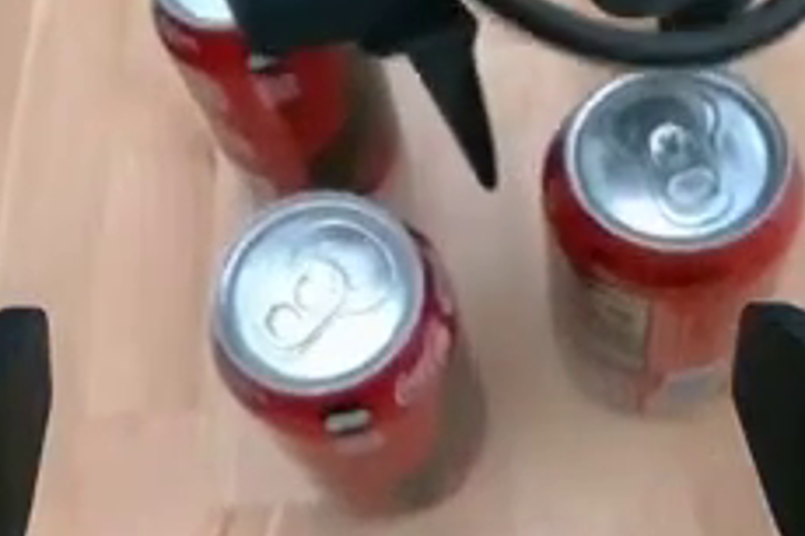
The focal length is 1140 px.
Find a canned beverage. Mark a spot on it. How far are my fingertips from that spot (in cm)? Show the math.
Where the fingertips would meet: at (407, 345), depth ≈ 10.9 cm
Canned beverage: at (344, 355), depth ≈ 27.6 cm
Ahead = object depth - fingertip depth = 27.6 - 10.9 = 16.7 cm
Right of the fingertips ≈ 0.1 cm
Down from the fingertips ≈ 3.1 cm
Straight-line distance = sqrt(ahead^2 + right^2 + down^2) = sqrt(16.7^2 + 0.1^2 + 3.1^2) = 17.0 cm
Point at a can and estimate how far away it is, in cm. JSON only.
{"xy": [295, 106], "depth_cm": 36.4}
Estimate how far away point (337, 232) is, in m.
0.292
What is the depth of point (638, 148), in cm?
25.8
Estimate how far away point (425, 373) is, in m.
0.282
